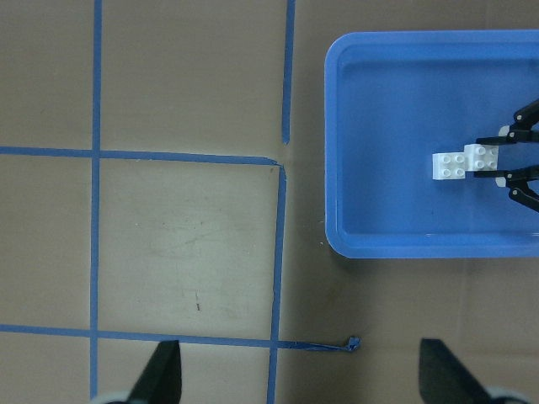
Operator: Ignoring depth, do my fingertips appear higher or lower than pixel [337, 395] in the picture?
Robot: higher
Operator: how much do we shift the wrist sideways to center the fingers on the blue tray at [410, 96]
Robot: right: 6 in
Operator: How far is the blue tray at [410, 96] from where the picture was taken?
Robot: 19 in
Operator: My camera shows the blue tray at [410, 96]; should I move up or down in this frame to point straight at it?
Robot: up
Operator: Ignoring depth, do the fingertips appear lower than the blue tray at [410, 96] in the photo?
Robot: yes
